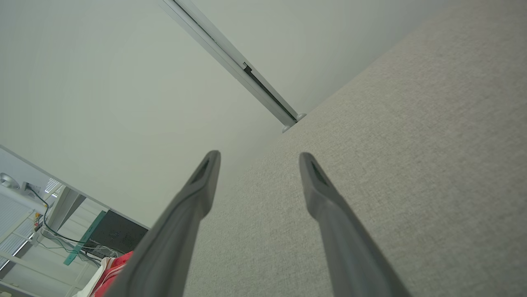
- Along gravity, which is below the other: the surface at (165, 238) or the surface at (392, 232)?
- the surface at (392, 232)
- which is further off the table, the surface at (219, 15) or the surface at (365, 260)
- the surface at (219, 15)
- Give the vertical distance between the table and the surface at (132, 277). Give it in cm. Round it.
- 16 cm
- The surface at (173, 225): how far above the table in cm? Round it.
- 15 cm
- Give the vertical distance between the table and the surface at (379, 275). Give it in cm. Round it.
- 12 cm
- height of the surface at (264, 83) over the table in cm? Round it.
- 4 cm
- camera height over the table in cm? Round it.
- 18 cm
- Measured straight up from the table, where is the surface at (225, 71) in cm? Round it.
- 15 cm
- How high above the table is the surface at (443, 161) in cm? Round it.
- 0 cm
